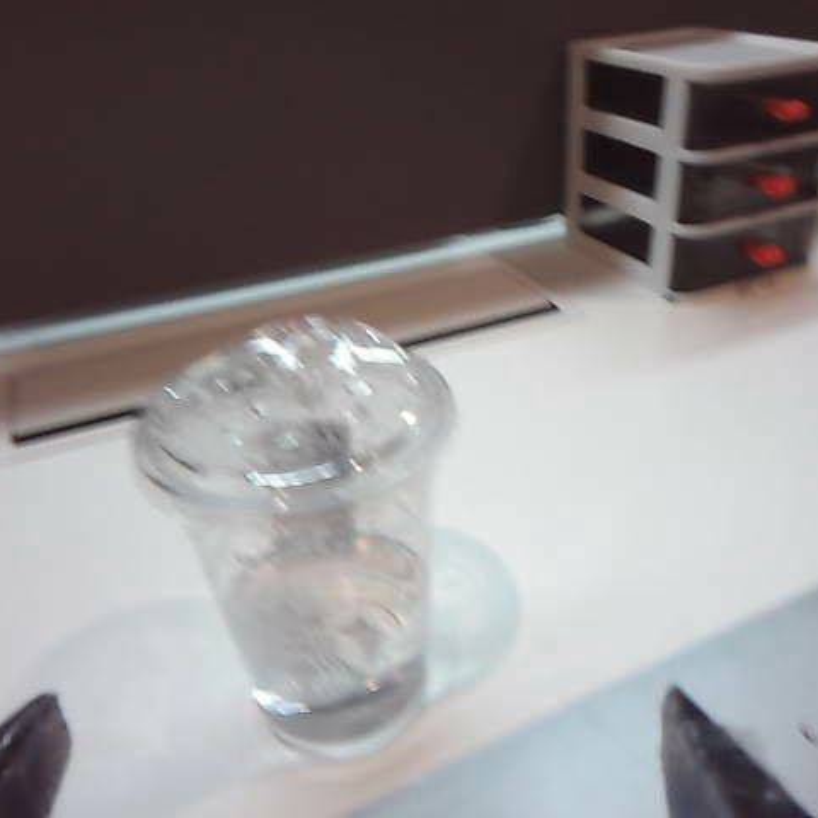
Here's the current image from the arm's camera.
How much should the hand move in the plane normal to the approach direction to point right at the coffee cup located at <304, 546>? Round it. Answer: 0.03m left, 0.05m down.
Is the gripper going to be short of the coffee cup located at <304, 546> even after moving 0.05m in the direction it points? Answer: Yep.
